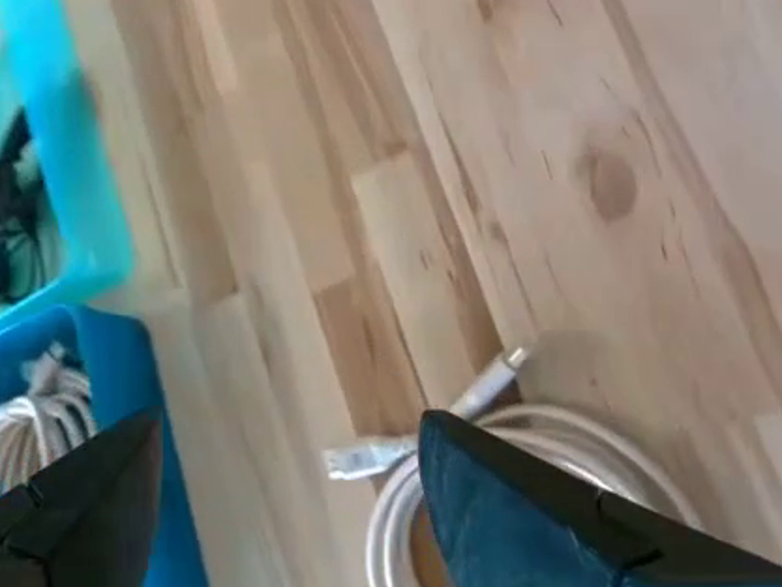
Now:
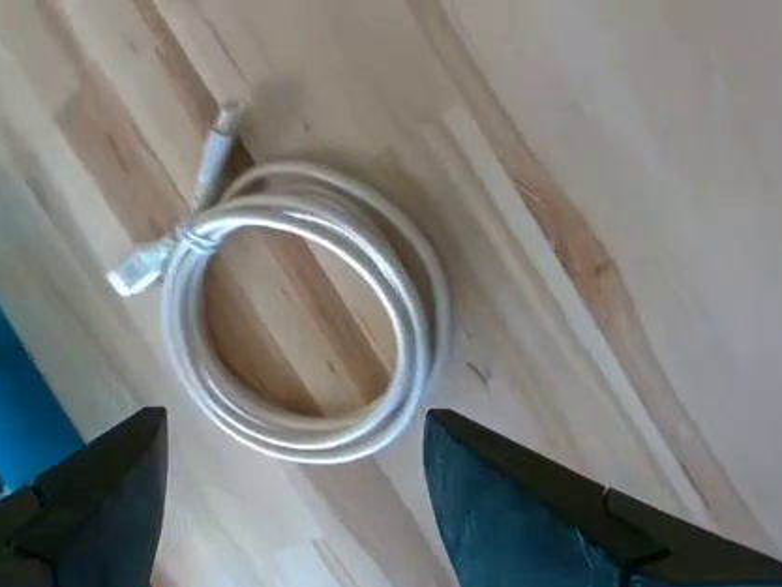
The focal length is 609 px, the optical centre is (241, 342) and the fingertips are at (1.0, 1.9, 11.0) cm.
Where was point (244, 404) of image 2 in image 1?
out of view
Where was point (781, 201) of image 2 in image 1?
out of view
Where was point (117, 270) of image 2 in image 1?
[336, 452]
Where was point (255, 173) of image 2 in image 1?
[523, 410]
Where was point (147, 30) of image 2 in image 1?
[445, 253]
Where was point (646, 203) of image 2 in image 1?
out of view
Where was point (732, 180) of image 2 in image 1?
out of view
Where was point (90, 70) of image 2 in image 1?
[370, 267]
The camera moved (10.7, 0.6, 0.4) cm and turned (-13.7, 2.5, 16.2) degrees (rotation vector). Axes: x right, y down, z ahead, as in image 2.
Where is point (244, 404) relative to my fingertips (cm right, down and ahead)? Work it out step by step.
In image 1: out of view, so can't triangulate
Depth by eye: about 32.5 cm
Right of the camera = (x - centre x) * depth / focal length = (244 - 241) * 32.5 / 609 = 0.2 cm
Down from the camera = (y - centre y) * depth / focal length = (404 - 342) * 32.5 / 609 = 3.3 cm
Offset = (right, down, depth) - fingertips = (0.2, 3.3, 32.5) - (1.0, 1.9, 11.0) = (-0.8, 1.4, 21.5) cm
Would closing now pinch that exact spot? no
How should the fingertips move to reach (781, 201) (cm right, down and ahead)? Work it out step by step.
In image 1: out of view, so can't triangulate
Depth by eye: about 19.7 cm
Right of the camera: about 17.7 cm
Down from the camera: about -4.6 cm
Offset = (right, down, depth) - fingertips = (17.7, -4.6, 19.7) - (1.0, 1.9, 11.0) = (16.7, -6.5, 8.7) cm
Would closing now pinch that exact spot? no
